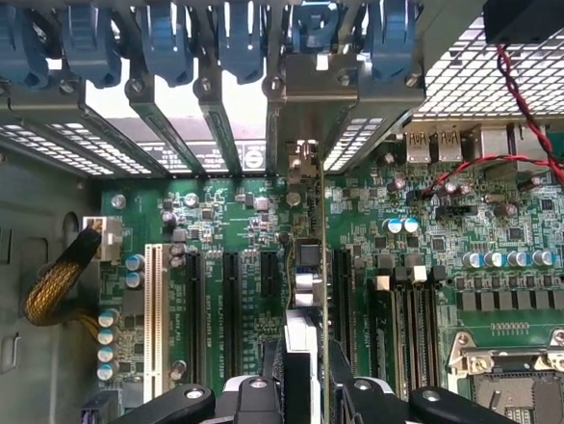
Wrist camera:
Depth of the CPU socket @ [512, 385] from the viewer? 8 in
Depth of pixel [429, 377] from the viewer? 8 in
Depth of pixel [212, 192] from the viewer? 9 in
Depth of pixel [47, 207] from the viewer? 7 in
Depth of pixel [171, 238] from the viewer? 8 in
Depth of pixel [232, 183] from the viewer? 9 in
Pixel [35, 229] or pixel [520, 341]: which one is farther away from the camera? Pixel [520, 341]
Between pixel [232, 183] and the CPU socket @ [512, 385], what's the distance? 8 in
